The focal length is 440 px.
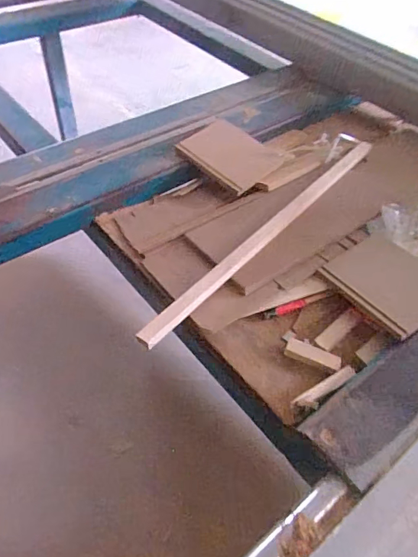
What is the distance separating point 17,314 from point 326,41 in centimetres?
120.1

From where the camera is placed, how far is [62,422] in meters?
1.25

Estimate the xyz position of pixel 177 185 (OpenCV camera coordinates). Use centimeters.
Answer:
(-4.5, -13.3, 62.6)

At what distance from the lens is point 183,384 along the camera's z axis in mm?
1260

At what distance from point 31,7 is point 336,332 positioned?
3.608 feet

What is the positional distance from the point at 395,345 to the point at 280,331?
4.61 inches

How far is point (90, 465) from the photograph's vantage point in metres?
1.18

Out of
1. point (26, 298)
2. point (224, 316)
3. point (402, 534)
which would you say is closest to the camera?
point (402, 534)

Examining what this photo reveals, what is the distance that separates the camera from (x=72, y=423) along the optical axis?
49.20 inches

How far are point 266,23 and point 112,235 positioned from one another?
1.980ft

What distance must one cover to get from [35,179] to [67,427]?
34.74 inches

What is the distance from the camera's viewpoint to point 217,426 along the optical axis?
46.77 inches

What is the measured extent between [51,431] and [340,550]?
1.09 metres

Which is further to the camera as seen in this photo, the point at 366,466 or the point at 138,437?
the point at 138,437

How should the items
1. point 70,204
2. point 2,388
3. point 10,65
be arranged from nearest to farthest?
point 70,204 < point 10,65 < point 2,388

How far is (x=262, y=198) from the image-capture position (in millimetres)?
601

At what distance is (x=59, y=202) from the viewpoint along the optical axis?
1.806 feet

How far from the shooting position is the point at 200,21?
3.312 feet

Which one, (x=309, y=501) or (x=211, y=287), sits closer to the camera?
(x=309, y=501)

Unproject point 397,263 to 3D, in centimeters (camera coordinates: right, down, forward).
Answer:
(22.2, -1.7, 51.7)

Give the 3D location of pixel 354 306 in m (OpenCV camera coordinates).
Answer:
(0.160, 0.031, 0.484)

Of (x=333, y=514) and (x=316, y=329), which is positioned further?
(x=316, y=329)

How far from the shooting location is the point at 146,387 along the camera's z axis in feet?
4.20
